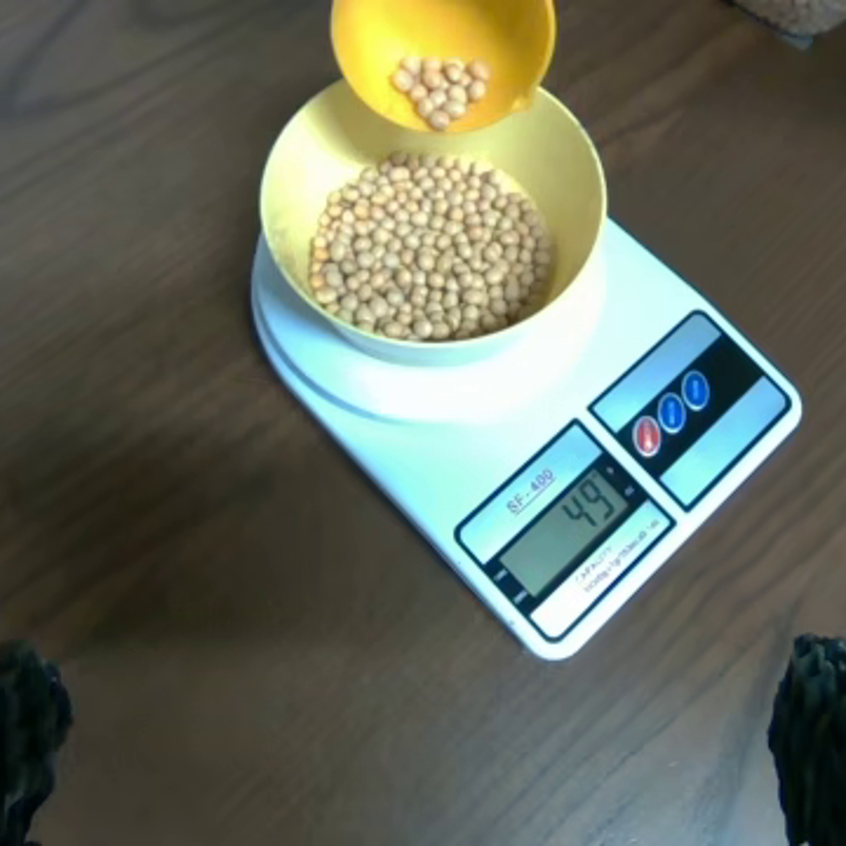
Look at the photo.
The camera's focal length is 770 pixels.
The lateral shift required before the jaws line up with the bowl at [337, 139] is 33 mm left.
Measured from the fingertips, the white scale at [555, 454] is 205 mm away.
The TCP, moving up or down in the tool frame to center on the bowl at [337, 139], needs to go 41 mm up.
Counting only the direction the gripper points, the bowl at [337, 139] is ahead of the jaw tips by 240 mm.
